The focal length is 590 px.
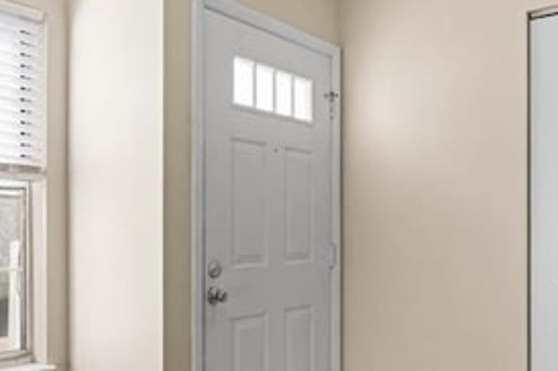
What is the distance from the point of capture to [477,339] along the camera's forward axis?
2.72m

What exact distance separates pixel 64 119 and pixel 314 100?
1243 mm

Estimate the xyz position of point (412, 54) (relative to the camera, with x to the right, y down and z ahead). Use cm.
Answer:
(65, -63, 304)

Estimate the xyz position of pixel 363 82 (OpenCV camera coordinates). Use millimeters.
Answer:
(434, -527, 3207)

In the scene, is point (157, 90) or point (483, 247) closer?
point (157, 90)

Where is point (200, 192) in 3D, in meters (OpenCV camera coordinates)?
(-0.33, 0.04, 2.41)

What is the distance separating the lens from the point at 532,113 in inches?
106

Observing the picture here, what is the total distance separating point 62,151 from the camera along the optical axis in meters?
2.67

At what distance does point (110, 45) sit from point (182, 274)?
1.02 meters

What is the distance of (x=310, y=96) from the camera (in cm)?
307

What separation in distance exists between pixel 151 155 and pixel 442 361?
66.5 inches

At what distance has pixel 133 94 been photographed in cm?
240

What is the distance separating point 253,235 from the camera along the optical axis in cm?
267

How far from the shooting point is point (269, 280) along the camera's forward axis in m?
2.73

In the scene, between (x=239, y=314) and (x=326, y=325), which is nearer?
(x=239, y=314)

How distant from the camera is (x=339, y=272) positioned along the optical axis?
3.15 m

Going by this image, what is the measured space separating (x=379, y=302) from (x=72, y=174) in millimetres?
1659

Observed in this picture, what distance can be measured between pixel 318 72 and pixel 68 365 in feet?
6.28

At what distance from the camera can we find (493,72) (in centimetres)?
279

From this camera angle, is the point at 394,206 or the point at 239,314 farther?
the point at 394,206

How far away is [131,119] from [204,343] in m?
0.97
